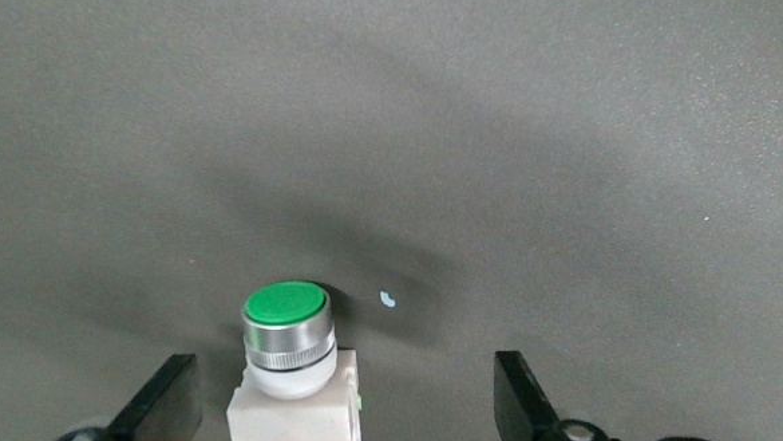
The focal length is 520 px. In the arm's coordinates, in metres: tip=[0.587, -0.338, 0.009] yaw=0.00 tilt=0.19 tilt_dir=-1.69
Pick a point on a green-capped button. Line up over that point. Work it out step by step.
Green-capped button: pixel (284, 303)
Where the gripper would land: (348, 388)
Offset right in the image ~ -0.019 m
Offset up in the image ~ 0.030 m
Image right, in the arm's axes = (cos(yaw), sin(yaw)) = (cos(0.00), sin(0.00)) = (1.000, 0.000)
Image up, in the arm's axes = (-sin(yaw), cos(yaw)) = (0.000, 1.000)
Move = offset right * image right + offset up * image up = -0.019 * (1.000, 0.000) + 0.030 * (0.000, 1.000) = (-0.019, 0.030) m
Goal = tip + move = (0.587, -0.338) + (-0.019, 0.030) = (0.568, -0.308) m
Distance to move = sqrt((-0.019)**2 + 0.030**2) = 0.036 m
Lined up already (within 0.02 m)? 0.036 >= 0.02, so no
